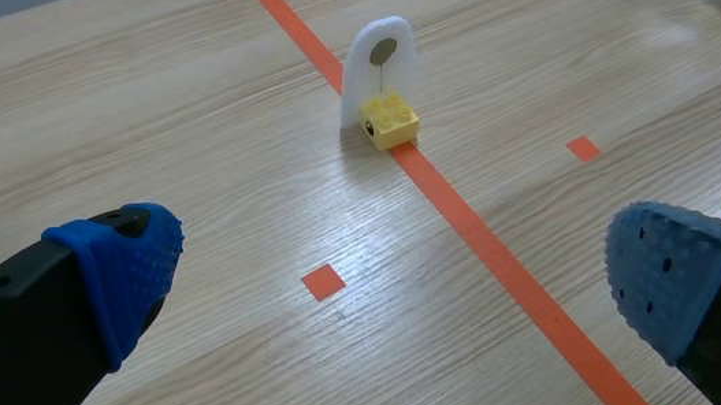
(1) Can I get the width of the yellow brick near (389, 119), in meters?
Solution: 0.036 m.
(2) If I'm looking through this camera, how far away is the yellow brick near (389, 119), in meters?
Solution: 0.380 m.
